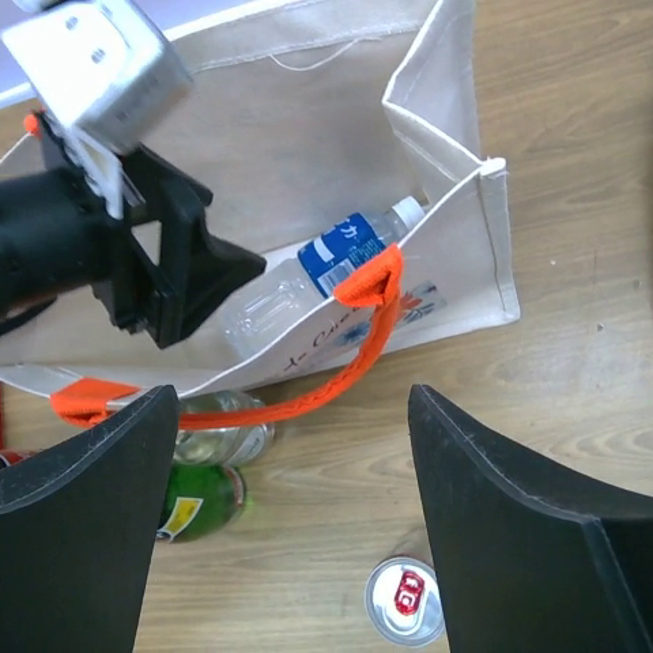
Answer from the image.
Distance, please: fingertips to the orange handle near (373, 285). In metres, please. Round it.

About 0.12 metres from the orange handle near (373, 285).

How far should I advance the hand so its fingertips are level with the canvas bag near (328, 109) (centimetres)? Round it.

Roughly 27 centimetres ahead of the tips.

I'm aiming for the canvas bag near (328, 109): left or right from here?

It's right for the canvas bag near (328, 109).

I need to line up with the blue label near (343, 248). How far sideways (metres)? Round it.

Roughly 0.03 metres to the right for the blue label near (343, 248).

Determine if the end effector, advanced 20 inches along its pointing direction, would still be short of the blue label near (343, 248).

nope

